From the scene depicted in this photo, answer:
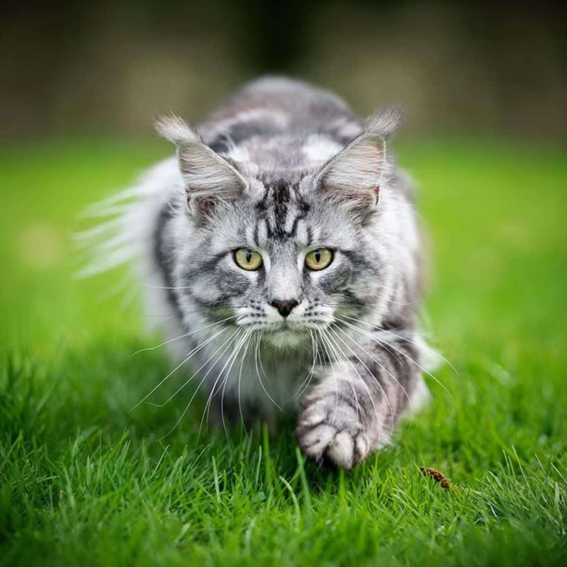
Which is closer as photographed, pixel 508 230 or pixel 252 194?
pixel 252 194

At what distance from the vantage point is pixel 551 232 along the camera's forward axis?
6605 mm

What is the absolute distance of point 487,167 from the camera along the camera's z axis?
31.4ft

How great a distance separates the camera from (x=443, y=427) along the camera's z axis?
2.70 meters

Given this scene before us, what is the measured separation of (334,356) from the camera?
2.44 metres

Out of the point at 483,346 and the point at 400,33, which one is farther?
the point at 400,33

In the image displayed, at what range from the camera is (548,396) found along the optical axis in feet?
9.91

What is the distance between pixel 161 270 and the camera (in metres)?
2.85

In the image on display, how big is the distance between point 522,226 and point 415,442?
15.6 feet

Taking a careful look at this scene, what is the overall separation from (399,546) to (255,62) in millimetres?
11782

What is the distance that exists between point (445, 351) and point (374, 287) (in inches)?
50.8

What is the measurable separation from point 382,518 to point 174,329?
4.21 feet

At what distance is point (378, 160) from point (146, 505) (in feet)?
4.50

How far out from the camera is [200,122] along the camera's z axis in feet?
12.3

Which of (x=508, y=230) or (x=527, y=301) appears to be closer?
(x=527, y=301)

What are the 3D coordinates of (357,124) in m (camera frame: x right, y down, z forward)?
(0.35, -0.75, 3.18)

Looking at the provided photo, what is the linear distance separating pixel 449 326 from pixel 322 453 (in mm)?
2221

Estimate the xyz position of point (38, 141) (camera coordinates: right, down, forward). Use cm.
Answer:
(-408, -236, 1125)

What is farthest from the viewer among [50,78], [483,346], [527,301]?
[50,78]

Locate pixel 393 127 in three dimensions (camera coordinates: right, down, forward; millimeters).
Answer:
(375, -533, 2311)

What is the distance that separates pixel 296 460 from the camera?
238 cm

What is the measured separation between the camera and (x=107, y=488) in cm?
208

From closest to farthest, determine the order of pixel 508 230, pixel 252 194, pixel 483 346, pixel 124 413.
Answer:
pixel 252 194 → pixel 124 413 → pixel 483 346 → pixel 508 230
